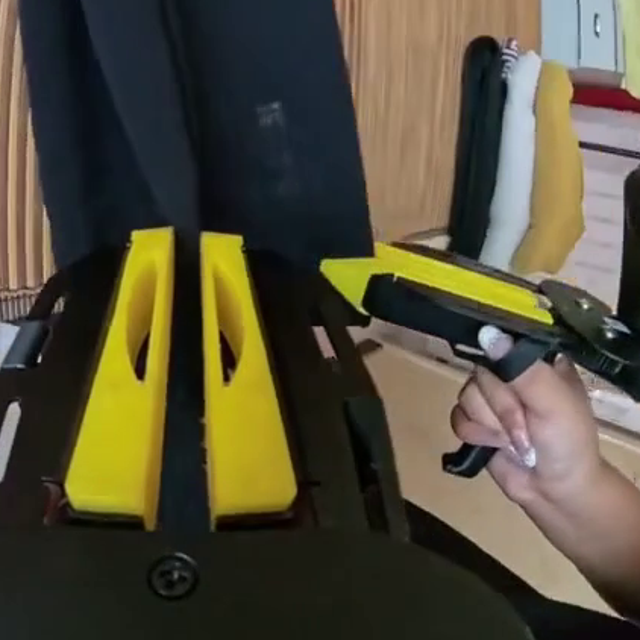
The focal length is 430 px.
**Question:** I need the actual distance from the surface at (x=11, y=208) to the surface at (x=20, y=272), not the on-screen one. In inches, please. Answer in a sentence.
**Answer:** The surface at (x=20, y=272) lies at a distance from the surface at (x=11, y=208) of about 1.6 inches.

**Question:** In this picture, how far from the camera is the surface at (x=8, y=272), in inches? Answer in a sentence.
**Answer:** Seen from the camera, the surface at (x=8, y=272) lies at a depth of 7.8 inches.

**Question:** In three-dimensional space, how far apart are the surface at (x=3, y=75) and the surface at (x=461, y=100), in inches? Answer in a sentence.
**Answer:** The straight-line distance between the surface at (x=3, y=75) and the surface at (x=461, y=100) is 25.3 inches.

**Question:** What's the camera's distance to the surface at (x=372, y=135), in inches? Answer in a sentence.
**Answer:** From the viewpoint of this photo, the surface at (x=372, y=135) is 17.4 inches away.

